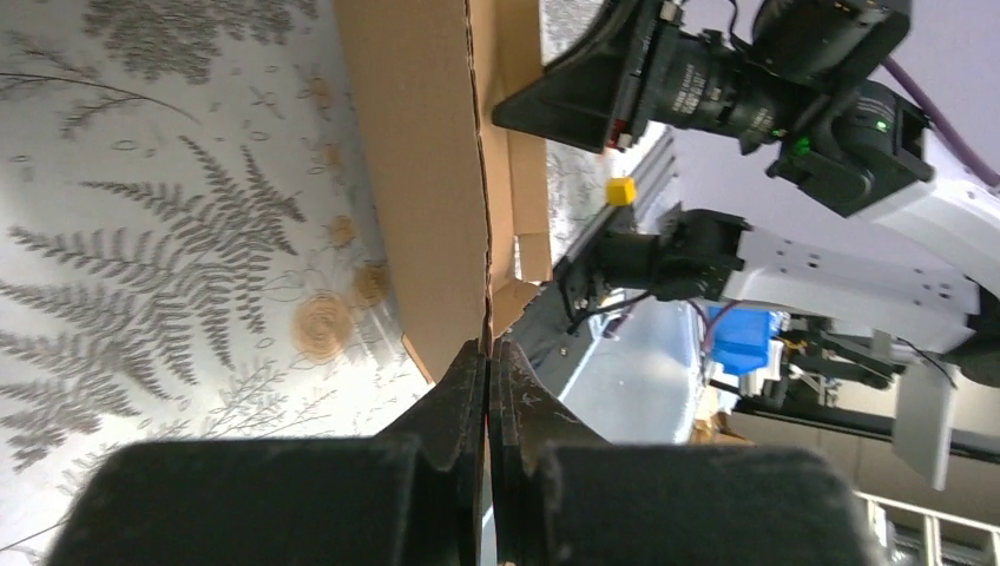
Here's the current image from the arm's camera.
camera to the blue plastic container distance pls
1044 mm
